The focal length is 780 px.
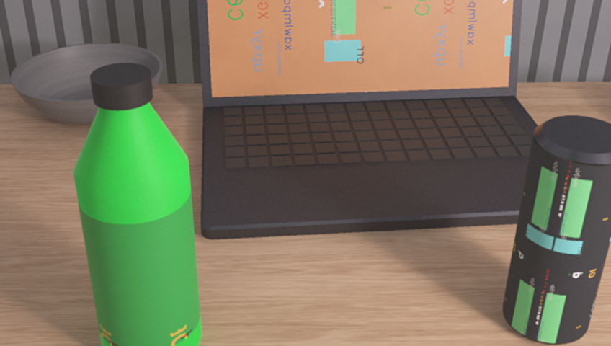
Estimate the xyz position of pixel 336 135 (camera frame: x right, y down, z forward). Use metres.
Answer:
(0.027, -0.033, 0.683)

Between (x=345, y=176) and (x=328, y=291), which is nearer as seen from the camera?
(x=328, y=291)

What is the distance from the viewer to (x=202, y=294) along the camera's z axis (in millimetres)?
517

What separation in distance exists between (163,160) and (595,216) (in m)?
0.23

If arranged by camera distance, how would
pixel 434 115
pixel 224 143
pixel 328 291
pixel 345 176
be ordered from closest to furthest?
pixel 328 291 → pixel 345 176 → pixel 224 143 → pixel 434 115

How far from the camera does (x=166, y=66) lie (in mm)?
940

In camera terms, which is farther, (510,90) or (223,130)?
(510,90)

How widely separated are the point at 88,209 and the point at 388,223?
243mm

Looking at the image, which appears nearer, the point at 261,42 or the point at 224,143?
the point at 224,143

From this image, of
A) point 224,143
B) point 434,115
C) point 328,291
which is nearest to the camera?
point 328,291

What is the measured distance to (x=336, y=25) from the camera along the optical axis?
722 millimetres

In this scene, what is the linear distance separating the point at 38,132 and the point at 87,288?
0.24 metres

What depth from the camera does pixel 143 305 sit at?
1.414 ft

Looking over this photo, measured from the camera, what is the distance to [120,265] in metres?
0.42

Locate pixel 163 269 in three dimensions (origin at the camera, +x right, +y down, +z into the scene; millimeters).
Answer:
(-77, 53, 424)

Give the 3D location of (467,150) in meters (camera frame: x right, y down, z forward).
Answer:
(0.137, -0.019, 0.662)

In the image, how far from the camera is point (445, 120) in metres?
0.71

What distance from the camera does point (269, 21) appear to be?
714mm

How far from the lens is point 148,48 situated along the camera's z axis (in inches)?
36.51

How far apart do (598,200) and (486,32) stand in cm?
35.0

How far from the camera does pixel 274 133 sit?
0.69m

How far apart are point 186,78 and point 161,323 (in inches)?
21.59
